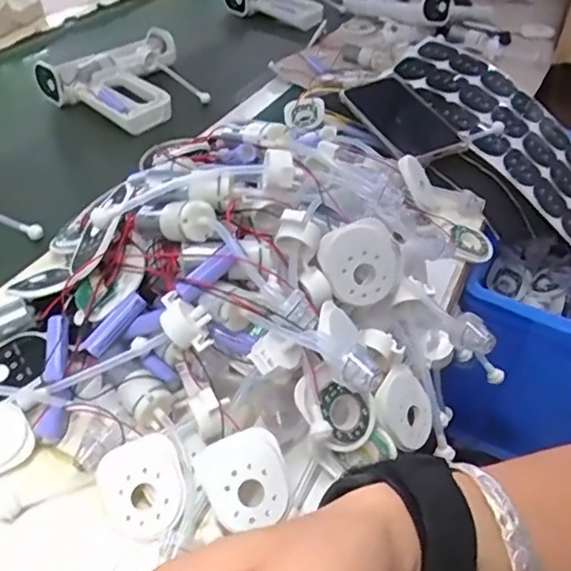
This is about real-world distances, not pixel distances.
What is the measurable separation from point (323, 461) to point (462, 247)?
0.954 ft

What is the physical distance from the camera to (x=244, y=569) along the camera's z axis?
5.84 inches

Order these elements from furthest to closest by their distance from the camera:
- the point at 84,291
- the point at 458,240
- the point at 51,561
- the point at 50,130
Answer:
the point at 50,130, the point at 458,240, the point at 84,291, the point at 51,561

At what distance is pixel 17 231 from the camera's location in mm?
557

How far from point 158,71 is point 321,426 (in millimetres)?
658

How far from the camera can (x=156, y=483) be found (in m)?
0.345

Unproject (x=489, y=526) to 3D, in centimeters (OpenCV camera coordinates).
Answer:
(7.3, 8.7, 20.8)

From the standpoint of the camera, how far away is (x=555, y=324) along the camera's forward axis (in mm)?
539

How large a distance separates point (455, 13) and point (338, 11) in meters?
0.267

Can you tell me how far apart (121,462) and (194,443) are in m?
0.046

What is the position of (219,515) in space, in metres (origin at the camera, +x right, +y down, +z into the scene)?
(-0.038, 0.133, 0.334)

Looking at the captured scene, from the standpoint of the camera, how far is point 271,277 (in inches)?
14.33

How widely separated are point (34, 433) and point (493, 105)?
61.6 cm

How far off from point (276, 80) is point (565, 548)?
746 mm

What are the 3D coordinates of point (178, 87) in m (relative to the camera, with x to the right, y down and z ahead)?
(-0.149, -0.276, 0.807)

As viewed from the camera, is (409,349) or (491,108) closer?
(409,349)

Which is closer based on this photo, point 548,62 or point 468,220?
point 468,220

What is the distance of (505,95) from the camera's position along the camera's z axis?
0.722 meters

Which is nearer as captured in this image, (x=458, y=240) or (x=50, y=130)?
(x=458, y=240)

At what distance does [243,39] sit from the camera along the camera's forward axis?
3.672 ft

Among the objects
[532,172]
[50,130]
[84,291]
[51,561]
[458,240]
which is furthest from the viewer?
[50,130]

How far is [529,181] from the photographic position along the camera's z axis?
646mm

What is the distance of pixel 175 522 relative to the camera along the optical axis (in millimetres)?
334
